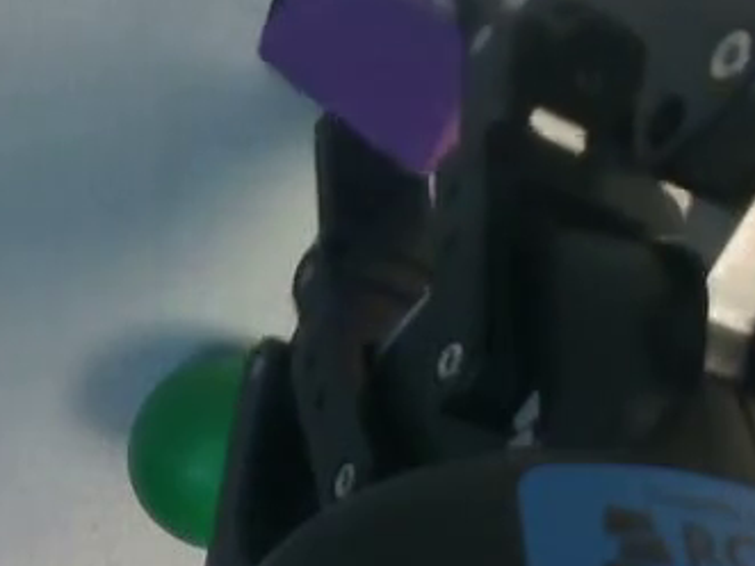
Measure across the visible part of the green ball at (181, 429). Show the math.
Actual size ≈ 3.8 cm
Edge pixels: (162, 527), (196, 357)
Size in pixels = √((196 - 162)² + (527 - 357)²) = 173 px
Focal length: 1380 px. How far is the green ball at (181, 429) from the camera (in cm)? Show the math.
Distance from the camera = focal length × actual size / size in pixels = 1380 × 3.8 / 173 = 30.3 cm
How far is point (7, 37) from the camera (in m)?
0.263
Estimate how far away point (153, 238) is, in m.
0.297
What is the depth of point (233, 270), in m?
0.304
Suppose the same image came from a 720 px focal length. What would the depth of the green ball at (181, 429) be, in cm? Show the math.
Distance from the camera = focal length × actual size / size in pixels = 720 × 3.8 / 173 = 15.8 cm
